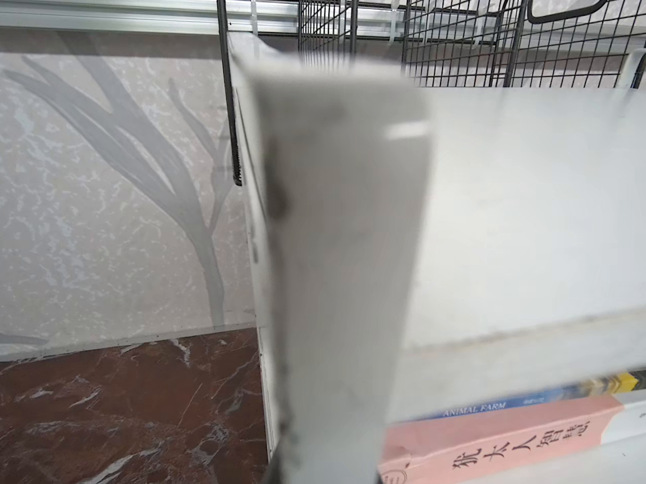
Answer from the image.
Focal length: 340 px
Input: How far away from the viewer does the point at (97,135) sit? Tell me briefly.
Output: Close to 15.8 inches.
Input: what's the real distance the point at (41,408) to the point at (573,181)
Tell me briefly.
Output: Straight line: 21.8 inches.
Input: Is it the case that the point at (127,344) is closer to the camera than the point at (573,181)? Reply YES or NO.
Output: NO
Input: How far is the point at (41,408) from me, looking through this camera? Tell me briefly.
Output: Around 15.9 inches.
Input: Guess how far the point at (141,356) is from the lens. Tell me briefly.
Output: Estimated at 18.8 inches.
